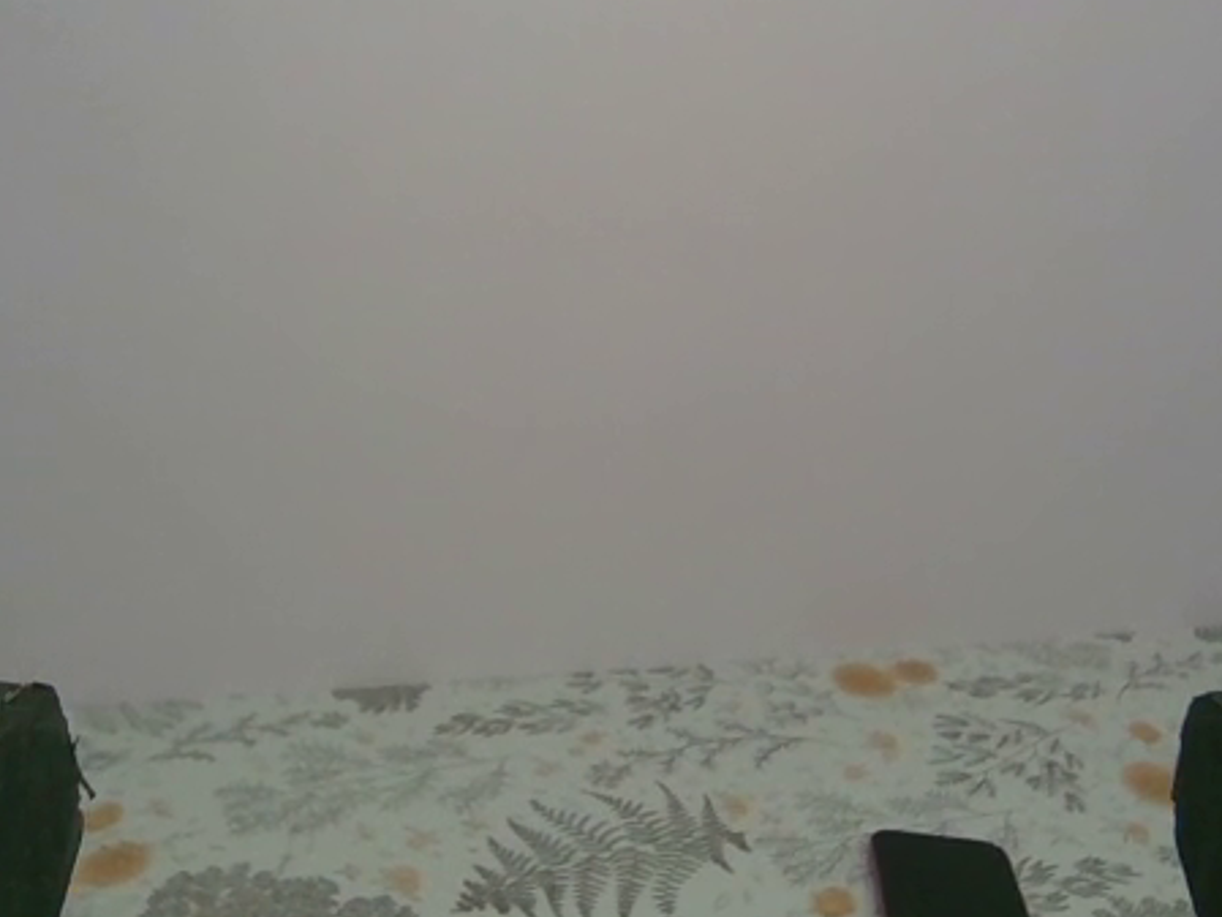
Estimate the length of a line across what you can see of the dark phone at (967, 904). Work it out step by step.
True span ≈ 7.0 cm
Edge pixels: (883, 904), (1024, 904)
Span in the image = 1024 - 883 = 141 px
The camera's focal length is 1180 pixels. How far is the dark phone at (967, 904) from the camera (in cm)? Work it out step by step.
Distance from the camera = focal length * true span / span in the image = 1180 * 7.0 / 141 = 58.6 cm
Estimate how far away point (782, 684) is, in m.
0.758
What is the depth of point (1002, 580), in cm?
81.0
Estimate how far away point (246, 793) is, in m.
0.627
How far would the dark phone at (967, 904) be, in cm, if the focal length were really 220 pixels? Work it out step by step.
Distance from the camera = focal length * true span / span in the image = 220 * 7.0 / 141 = 10.9 cm
